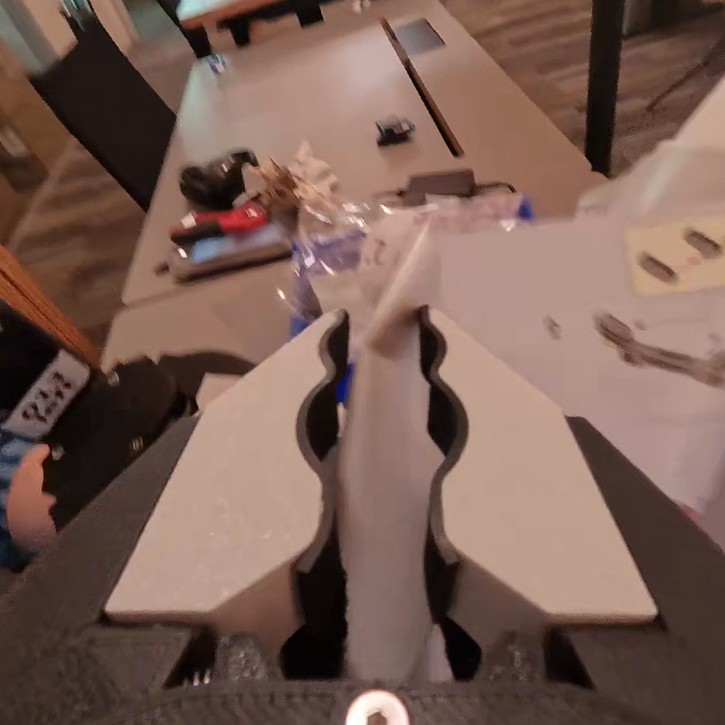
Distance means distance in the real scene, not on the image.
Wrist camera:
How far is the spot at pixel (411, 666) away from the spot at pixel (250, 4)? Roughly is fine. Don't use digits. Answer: one hundred eighty-eight centimetres
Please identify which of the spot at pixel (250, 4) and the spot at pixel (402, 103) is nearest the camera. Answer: the spot at pixel (402, 103)
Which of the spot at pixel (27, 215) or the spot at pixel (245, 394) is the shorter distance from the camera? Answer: the spot at pixel (245, 394)
